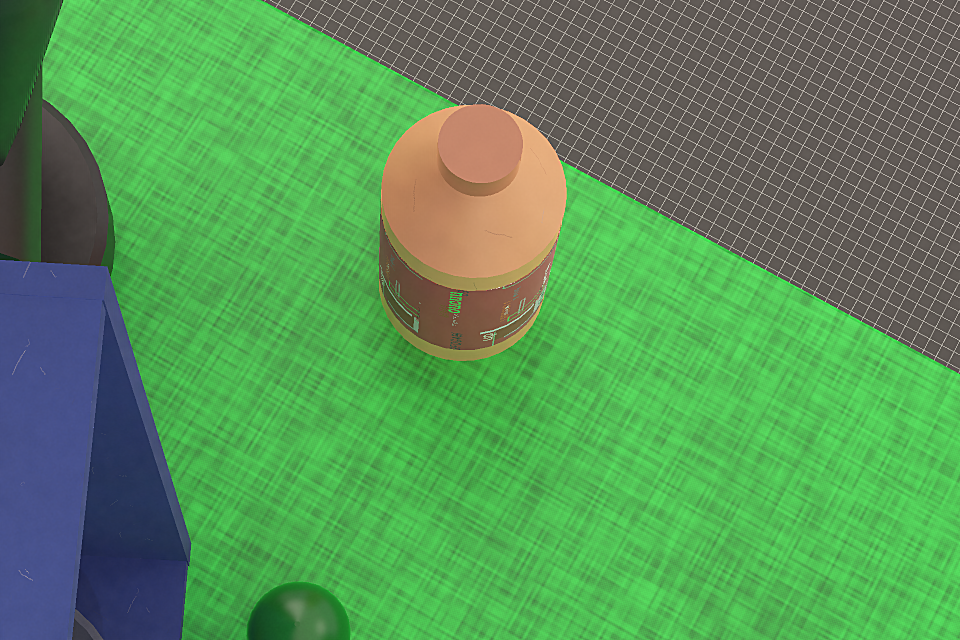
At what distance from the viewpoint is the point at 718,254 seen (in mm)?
964

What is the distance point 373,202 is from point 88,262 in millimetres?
124

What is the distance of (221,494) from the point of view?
921 millimetres

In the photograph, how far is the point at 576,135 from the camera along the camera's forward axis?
1641mm

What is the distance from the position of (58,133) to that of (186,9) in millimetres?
93

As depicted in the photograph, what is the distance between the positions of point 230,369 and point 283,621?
12.0 centimetres

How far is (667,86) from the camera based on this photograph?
65.22 inches

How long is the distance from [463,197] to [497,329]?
9.9 cm

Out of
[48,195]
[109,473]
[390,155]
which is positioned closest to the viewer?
[109,473]

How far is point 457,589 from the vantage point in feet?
3.00

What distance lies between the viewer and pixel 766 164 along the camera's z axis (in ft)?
5.39

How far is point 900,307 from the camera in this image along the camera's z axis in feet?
5.29

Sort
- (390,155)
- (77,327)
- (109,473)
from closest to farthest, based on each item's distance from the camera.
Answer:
(77,327) < (109,473) < (390,155)

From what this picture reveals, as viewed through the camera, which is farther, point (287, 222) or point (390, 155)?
point (287, 222)

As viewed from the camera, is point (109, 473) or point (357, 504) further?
point (357, 504)

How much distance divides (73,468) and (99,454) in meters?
0.17

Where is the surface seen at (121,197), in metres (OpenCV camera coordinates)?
(-0.148, -0.051, 0.958)

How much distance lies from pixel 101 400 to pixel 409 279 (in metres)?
0.21

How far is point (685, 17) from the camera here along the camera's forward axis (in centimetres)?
167.4

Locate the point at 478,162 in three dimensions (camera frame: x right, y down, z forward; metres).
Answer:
(-0.001, -0.055, 0.811)

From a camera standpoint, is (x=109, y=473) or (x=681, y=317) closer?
(x=109, y=473)

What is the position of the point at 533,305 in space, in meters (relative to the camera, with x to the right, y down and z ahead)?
(0.021, -0.006, 0.917)

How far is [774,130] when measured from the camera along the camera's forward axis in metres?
1.65
